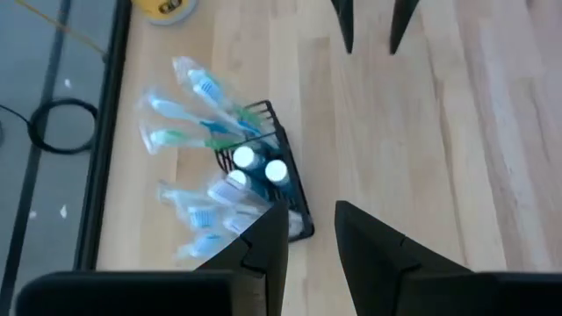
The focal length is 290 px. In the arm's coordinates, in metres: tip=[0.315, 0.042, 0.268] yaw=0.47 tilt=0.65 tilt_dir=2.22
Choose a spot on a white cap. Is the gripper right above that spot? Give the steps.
White cap: at (276, 168)
Going straight down, the gripper lands at: (321, 235)
Gap right in the picture ~ -0.042 m
Gap up in the picture ~ 0.064 m
Picture right, in the arm's axes = (cos(yaw), sin(yaw)) = (cos(0.47), sin(0.47)) = (0.892, 0.453)
Picture up, in the arm's axes = (-sin(yaw), cos(yaw)) = (-0.453, 0.892)
Move = gap right * picture right + gap up * picture up = -0.042 * (0.892, 0.453) + 0.064 * (-0.453, 0.892) = (-0.066, 0.038) m
Goal = tip + move = (0.315, 0.042) + (-0.066, 0.038) = (0.249, 0.080) m
Length of the move = sqrt((-0.066)**2 + 0.038**2) = 0.076 m
Lined up (within 0.02 m)? 0.076 >= 0.02, so no
